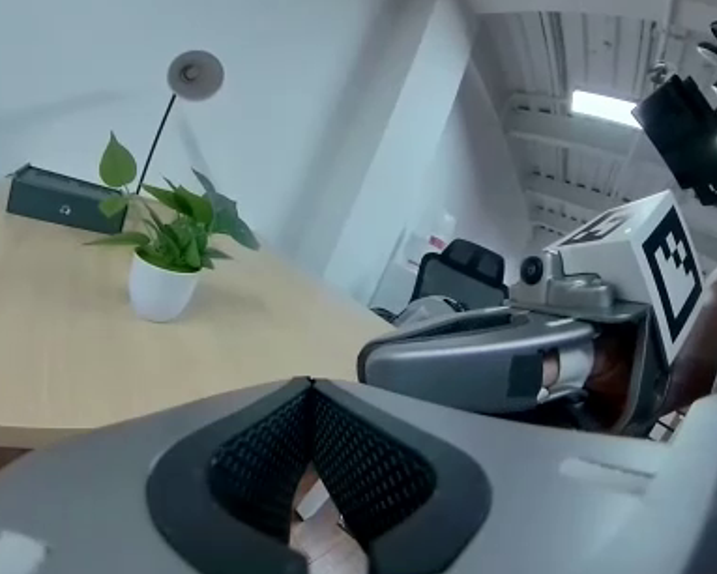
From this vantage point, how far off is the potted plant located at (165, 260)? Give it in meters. 0.31
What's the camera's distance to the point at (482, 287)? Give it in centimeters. 145
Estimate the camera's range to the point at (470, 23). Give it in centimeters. 141
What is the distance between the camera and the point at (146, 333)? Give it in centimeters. 29
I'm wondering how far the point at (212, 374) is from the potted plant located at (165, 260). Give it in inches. 6
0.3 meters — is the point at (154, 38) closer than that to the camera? nope
